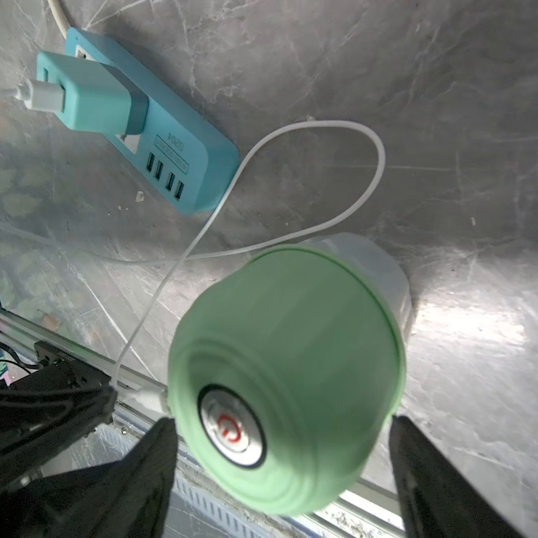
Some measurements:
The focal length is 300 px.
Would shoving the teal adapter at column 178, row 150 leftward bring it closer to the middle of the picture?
No.
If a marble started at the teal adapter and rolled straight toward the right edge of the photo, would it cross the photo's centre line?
Yes.
